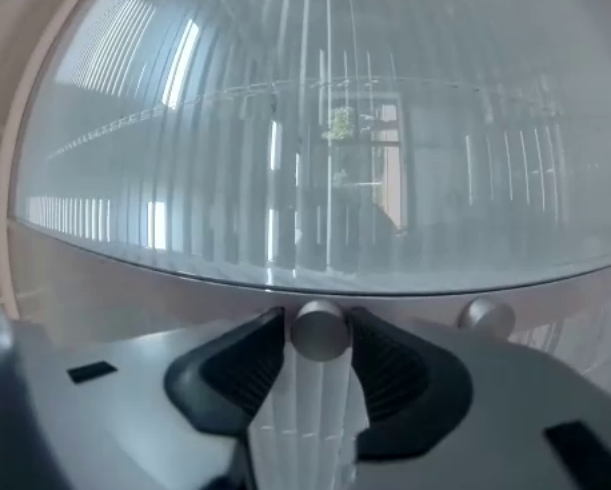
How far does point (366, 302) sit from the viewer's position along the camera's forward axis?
9.9cm

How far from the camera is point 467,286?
3.78 inches

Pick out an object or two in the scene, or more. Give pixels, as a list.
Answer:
- small round knob [316,330]

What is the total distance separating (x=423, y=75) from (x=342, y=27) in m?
0.085

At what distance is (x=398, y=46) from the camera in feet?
0.328

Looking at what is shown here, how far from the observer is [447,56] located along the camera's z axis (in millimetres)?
95

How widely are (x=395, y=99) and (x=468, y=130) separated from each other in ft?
0.212

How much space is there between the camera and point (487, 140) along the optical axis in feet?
0.366

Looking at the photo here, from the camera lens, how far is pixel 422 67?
0.102m

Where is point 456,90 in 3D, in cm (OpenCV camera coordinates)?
(11.3, -11.1, 9.9)

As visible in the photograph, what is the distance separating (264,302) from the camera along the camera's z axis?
0.104m

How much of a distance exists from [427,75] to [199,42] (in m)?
0.229

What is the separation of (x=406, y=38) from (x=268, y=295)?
210 mm

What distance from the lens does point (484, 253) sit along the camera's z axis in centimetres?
9.4

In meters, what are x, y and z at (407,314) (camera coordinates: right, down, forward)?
(0.052, 0.037, 0.097)
